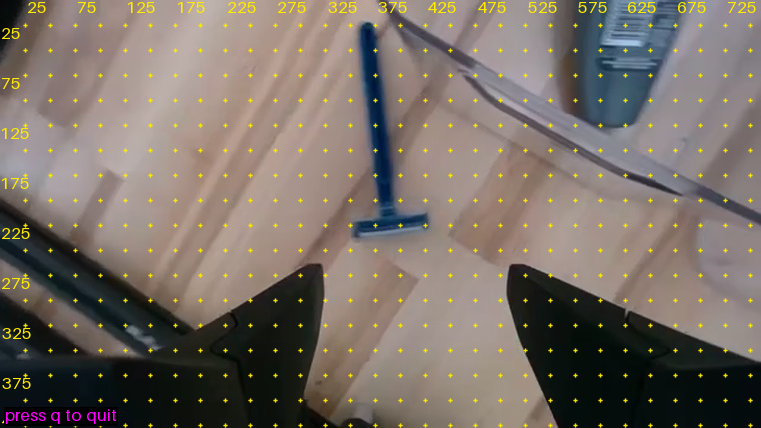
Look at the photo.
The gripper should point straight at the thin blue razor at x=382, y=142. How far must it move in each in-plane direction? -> Left by 1.1 cm, up by 2.3 cm
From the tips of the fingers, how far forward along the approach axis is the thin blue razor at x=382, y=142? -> Around 11.4 cm
